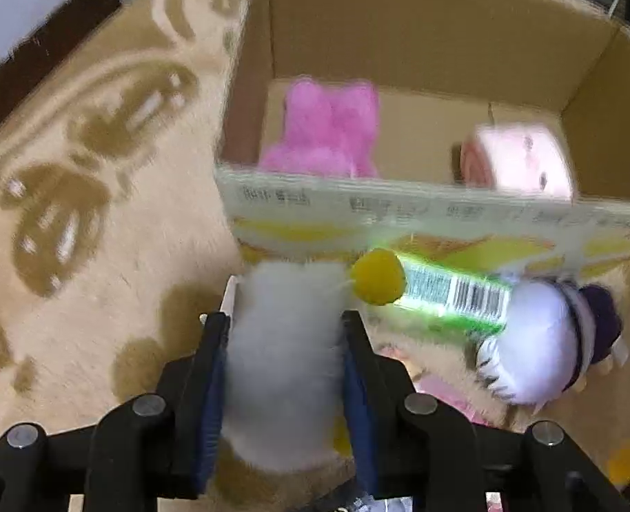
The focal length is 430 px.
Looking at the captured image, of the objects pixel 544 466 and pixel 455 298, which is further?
pixel 455 298

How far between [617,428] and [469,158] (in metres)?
0.214

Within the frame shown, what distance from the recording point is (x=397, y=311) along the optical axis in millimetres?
198

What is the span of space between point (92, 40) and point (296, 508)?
0.440 meters

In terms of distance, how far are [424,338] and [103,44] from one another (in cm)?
38.6

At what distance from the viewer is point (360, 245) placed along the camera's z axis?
0.672 ft

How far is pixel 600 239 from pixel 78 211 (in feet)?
1.062

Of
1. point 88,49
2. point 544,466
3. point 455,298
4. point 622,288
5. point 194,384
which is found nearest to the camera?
point 544,466

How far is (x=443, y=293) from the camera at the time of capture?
0.641 ft

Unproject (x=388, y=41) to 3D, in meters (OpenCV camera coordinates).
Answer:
(0.050, -0.138, 0.250)

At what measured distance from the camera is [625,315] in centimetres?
24.8

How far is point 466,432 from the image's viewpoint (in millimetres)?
73

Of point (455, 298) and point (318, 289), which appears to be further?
point (455, 298)

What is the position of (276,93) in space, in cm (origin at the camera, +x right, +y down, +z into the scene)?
(-2.7, -11.6, 28.8)

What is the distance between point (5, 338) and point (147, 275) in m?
0.119

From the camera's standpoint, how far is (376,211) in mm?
166

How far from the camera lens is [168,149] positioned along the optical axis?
0.919 ft

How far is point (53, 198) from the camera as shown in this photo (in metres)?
0.265

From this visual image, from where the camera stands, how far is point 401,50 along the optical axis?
0.845 ft

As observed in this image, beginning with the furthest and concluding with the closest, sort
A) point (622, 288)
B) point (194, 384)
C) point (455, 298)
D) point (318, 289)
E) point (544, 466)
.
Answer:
point (622, 288) > point (455, 298) > point (318, 289) > point (194, 384) > point (544, 466)

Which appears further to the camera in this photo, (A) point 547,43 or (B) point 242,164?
(A) point 547,43

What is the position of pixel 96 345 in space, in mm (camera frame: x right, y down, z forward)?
(-125, 55, 220)

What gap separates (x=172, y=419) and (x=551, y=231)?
6.95 inches
